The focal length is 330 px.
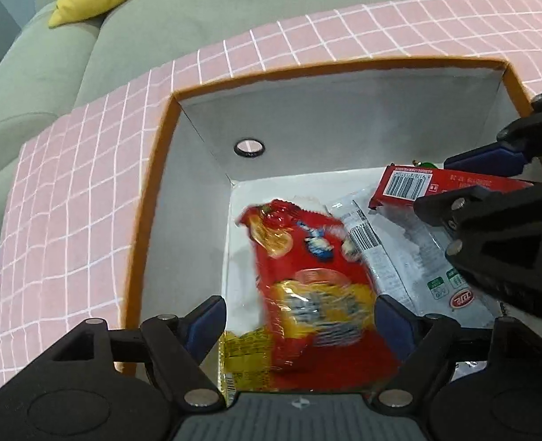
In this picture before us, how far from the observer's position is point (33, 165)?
0.407m

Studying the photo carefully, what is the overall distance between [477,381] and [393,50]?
358 mm

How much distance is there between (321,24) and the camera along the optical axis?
1.199ft

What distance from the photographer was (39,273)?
1.022 feet

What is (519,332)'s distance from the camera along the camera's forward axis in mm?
71

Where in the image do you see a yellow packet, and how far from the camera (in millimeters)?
[245, 352], 188 millimeters

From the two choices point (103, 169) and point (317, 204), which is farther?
point (103, 169)

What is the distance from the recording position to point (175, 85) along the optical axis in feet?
1.243

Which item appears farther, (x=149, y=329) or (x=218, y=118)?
(x=218, y=118)

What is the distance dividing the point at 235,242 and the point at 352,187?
0.340 feet

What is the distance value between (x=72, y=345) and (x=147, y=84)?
0.406m

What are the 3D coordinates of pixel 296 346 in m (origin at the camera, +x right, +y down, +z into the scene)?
(0.013, 0.068, 0.170)

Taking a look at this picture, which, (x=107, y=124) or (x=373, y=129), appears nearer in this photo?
(x=373, y=129)

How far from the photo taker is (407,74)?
0.167 metres

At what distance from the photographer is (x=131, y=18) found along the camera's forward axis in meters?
0.536

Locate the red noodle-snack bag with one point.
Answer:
(316,273)

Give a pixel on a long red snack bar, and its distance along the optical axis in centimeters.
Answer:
(409, 186), 17.1 centimeters

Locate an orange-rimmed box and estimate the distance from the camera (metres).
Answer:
[334, 71], 0.172 metres

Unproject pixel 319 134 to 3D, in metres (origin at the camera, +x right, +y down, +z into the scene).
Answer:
(0.034, -0.061, 0.228)

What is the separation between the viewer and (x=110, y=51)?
51.0cm
